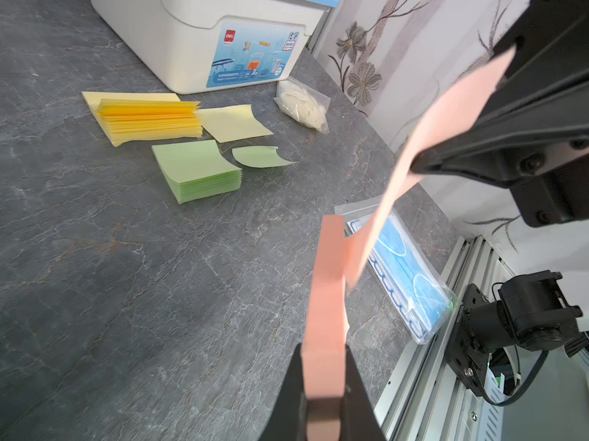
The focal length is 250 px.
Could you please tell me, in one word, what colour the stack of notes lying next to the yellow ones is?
Green
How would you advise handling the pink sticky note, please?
Gently, to avoid tearing or creasing it.
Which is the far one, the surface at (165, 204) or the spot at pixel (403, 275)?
Farther: the spot at pixel (403, 275)
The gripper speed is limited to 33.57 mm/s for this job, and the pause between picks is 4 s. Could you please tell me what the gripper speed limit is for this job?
33.57 mm/s
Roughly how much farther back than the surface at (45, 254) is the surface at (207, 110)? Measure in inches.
Close to 6.7 in.
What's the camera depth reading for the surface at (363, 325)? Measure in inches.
It's 12.6 in away.
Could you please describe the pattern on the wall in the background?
The pale wall has a floral pattern with branches and blossoms.
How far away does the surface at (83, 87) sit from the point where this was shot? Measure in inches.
Around 12.6 in.
